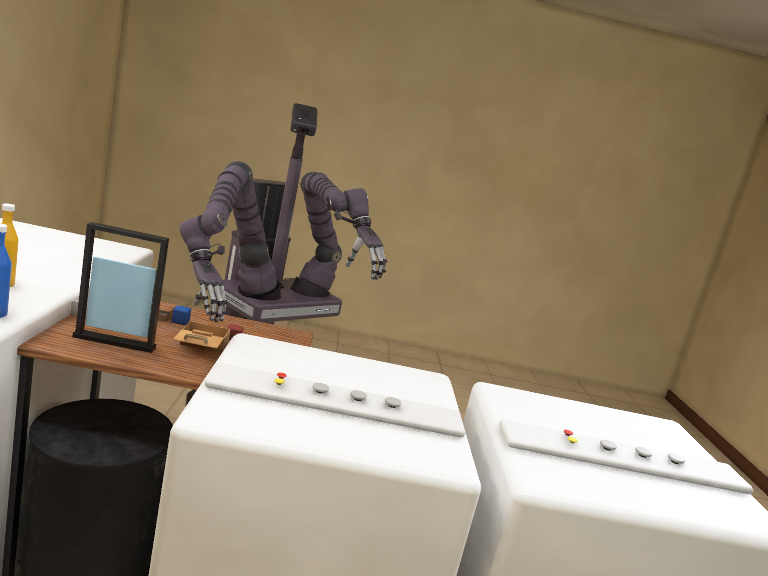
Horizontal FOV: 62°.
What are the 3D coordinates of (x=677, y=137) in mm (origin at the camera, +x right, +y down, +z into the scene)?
(2086, -1070, 4528)

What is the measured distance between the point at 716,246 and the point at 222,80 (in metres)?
3.768

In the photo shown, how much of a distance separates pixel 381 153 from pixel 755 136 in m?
2.664

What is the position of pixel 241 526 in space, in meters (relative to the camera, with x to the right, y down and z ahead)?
(-0.317, 0.531, 1.417)

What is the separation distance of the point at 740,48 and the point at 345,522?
14.489ft

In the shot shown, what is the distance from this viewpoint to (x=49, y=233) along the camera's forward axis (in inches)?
102.86

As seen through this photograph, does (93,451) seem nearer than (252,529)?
No

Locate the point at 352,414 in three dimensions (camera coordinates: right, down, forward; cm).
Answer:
(-7.8, 31.3, 157.7)

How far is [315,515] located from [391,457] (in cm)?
21.0

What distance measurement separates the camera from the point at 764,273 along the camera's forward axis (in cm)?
417.2

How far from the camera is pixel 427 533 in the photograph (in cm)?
142.8

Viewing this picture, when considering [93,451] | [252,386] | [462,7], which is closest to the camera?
[252,386]

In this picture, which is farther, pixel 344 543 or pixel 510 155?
pixel 510 155

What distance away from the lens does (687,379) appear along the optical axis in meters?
4.797

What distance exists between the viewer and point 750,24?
12.231 ft

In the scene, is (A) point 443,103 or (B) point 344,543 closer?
(B) point 344,543

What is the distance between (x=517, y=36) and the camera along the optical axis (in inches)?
171.18

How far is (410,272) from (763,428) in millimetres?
2483

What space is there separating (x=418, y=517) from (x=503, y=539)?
20.6 centimetres

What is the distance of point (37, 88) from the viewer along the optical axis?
3421mm

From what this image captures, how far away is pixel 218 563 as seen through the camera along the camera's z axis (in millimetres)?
1440

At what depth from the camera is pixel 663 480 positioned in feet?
5.321

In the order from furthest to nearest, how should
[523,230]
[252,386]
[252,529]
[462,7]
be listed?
1. [523,230]
2. [462,7]
3. [252,386]
4. [252,529]
